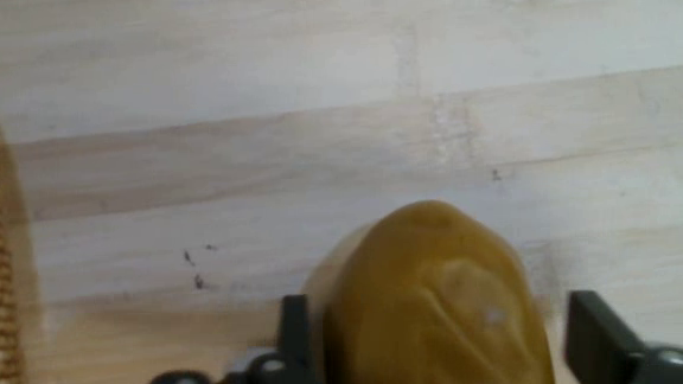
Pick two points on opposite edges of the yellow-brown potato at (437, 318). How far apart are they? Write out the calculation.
True size ≈ 5.1 cm
Opposite edges: (325, 324), (537, 314)
Size in the image = sqrt((537 - 325)^2 + (324 - 314)^2) = 212 px
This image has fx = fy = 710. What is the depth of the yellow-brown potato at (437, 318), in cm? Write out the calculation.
Depth = focal length * true size / size in the image = 710 * 5.1 / 212 = 17.1 cm
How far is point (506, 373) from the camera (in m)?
0.157
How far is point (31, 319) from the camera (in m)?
0.209
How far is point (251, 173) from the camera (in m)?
0.217
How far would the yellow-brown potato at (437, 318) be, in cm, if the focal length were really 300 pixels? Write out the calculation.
Depth = focal length * true size / size in the image = 300 * 5.1 / 212 = 7.2 cm
